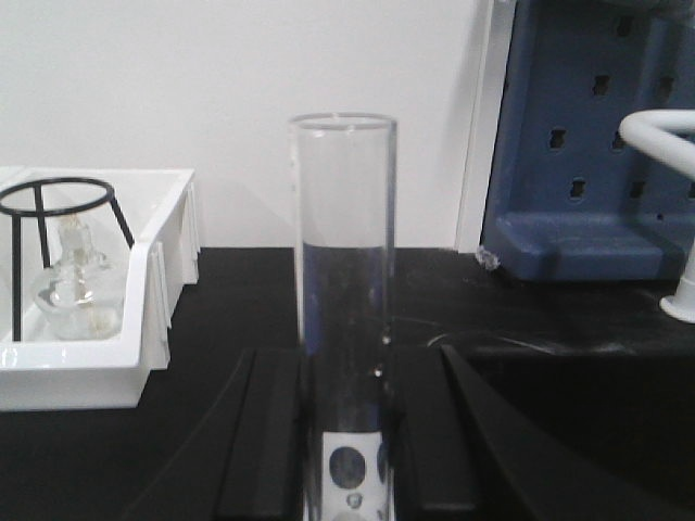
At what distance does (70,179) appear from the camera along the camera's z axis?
443mm

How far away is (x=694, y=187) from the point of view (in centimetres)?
60.8

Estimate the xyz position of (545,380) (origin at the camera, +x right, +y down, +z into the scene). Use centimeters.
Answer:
(17.1, 11.6, 46.5)

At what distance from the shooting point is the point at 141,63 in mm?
545

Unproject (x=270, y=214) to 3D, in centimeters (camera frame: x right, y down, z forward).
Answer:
(-8.8, -3.6, 62.2)

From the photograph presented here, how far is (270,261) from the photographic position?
0.60m

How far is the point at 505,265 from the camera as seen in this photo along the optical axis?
56.7cm

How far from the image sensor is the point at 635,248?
0.55 meters

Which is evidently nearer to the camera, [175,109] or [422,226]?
[175,109]

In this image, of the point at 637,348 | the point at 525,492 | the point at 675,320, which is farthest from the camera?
the point at 675,320

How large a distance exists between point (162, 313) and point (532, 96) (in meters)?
0.41

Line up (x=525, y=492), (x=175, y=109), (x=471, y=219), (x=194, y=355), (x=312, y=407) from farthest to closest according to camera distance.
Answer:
(x=471, y=219) → (x=175, y=109) → (x=194, y=355) → (x=312, y=407) → (x=525, y=492)

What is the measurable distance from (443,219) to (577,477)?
58.0 cm

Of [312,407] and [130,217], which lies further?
[130,217]

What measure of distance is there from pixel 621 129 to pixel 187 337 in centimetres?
39.1

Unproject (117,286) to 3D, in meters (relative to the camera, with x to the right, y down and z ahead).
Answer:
(-0.188, 0.033, 0.445)

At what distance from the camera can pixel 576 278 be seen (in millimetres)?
546

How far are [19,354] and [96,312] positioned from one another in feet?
0.32

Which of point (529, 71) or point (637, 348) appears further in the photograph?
point (529, 71)

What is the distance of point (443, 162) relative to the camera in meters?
0.61

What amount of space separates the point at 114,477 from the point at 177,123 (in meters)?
0.36

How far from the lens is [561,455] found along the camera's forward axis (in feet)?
0.25

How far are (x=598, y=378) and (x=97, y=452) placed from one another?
15.59 inches
